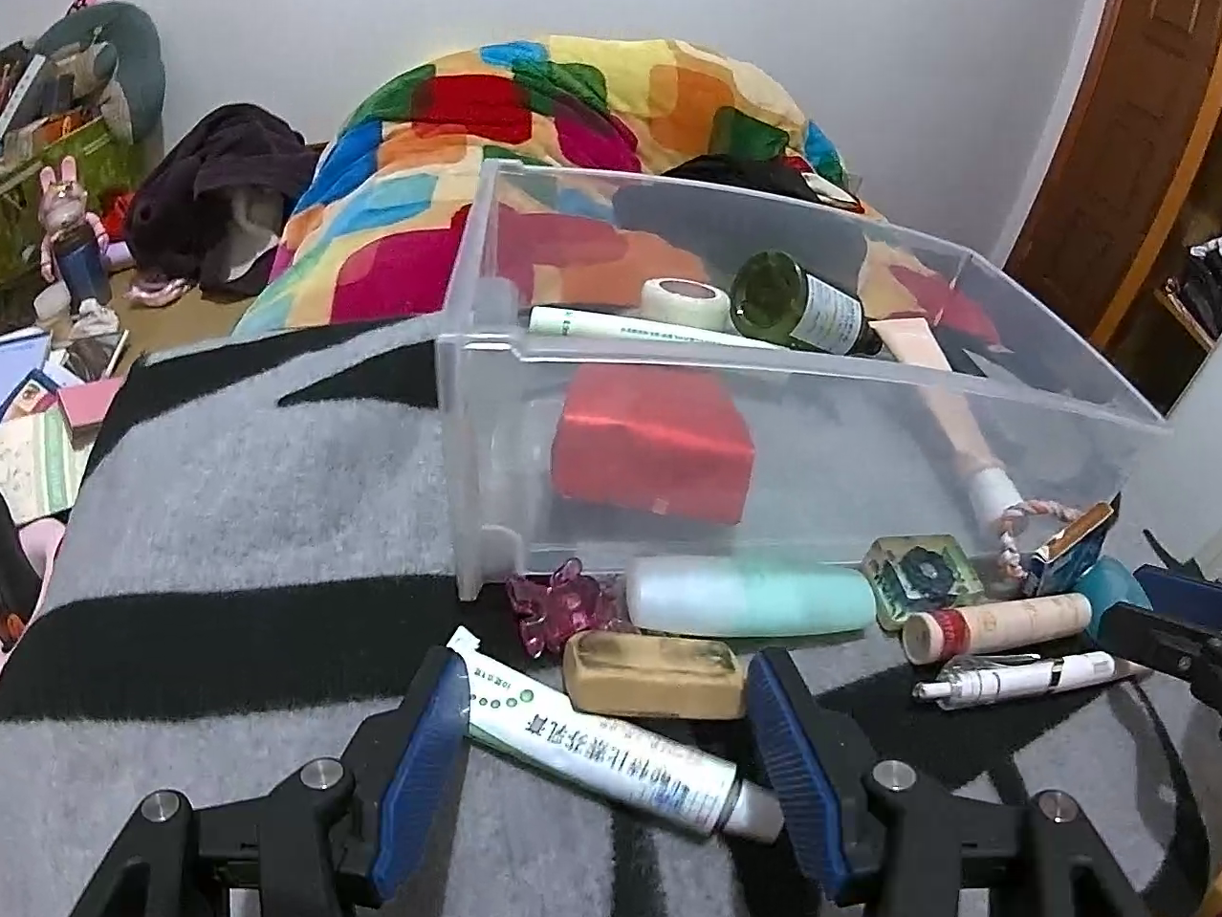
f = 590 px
Listing them left to right as the camera sees them, which should I name first, the pink clip or the mint bottle at (754, 598)?
(a) the pink clip
(b) the mint bottle
a
Does `assert z(the white toothpaste tube) <= z(the green bottle at (802, 311))` pass, with z the distance along the camera's optical axis?
(a) yes
(b) no
a
If someone named the wrong side of the pink clip for the green bottle at (802, 311) from the camera's view, which side would the error say: left or right?
(a) right
(b) left
b
Suppose the white toothpaste tube slid a tiny bit right within the picture. Would its on-screen distance from the green bottle at (802, 311) grow?
(a) no
(b) yes
a
